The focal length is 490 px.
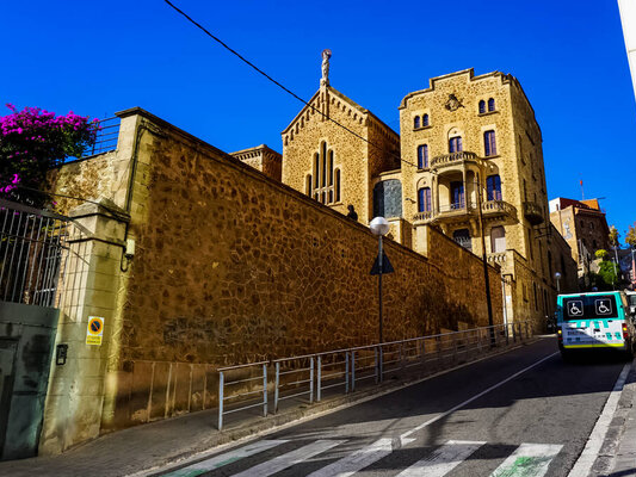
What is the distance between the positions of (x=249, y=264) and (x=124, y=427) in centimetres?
420

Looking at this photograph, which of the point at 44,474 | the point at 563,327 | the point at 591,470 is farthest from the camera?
the point at 563,327

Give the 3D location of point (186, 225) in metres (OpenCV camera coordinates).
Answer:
(-2.49, -0.24, 9.28)

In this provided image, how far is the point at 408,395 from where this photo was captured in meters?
10.6

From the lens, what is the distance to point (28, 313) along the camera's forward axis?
7.02 meters

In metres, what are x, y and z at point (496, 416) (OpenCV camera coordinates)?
(2.82, 2.81, 7.68)

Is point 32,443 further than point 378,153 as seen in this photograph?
No

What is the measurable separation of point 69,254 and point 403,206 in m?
33.9

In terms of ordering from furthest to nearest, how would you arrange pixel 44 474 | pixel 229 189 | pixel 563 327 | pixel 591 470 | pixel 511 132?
pixel 511 132 → pixel 563 327 → pixel 229 189 → pixel 44 474 → pixel 591 470

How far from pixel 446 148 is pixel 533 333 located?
15.8m

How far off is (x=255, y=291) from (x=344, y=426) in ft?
12.9

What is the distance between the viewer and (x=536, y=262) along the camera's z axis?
1551 inches

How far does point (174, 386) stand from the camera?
8510 mm

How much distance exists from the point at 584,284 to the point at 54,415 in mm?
69043

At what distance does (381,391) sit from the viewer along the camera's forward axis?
11.2 metres

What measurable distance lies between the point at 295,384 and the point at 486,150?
32.3 meters

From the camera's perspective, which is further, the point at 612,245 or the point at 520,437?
the point at 612,245

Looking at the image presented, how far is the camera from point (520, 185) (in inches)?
1467

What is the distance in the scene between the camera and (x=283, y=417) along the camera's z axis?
838 centimetres

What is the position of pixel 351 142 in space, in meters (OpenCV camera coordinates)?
(2.80, -8.05, 40.86)

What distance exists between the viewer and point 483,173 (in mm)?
38169

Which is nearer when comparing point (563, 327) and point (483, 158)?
point (563, 327)

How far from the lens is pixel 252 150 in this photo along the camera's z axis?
149 feet
